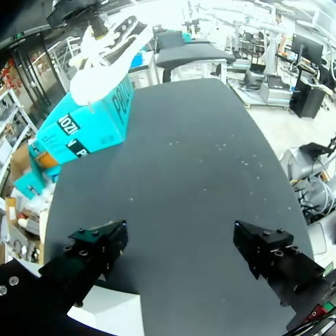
distance from camera to the shoe located at column 102, row 60 ... 17 centimeters.
the shoebox located at column 84, row 123 depth (from camera) ... 35 centimeters.
point column 225, row 204 range from camera ... 27 centimeters.
viewer distance to point column 115, row 78 ... 19 centimeters.
